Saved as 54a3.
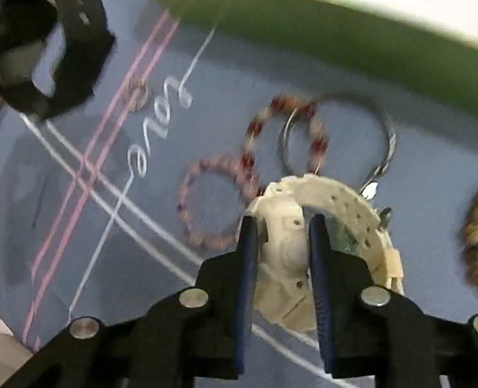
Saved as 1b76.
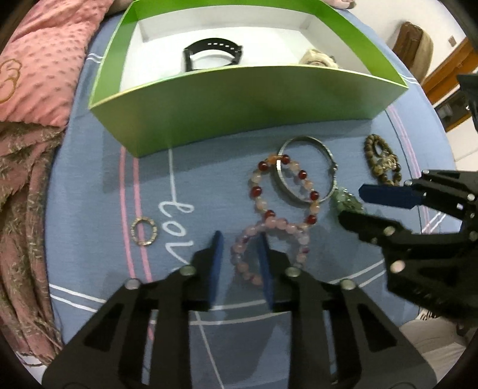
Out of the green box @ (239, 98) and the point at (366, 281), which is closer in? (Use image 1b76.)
green box @ (239, 98)
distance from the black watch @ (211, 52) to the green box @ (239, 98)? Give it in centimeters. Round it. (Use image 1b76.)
13
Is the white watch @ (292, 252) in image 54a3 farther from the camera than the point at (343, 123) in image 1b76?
no
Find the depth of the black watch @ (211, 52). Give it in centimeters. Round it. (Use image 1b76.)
17
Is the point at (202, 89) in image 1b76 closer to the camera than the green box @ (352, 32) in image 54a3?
yes
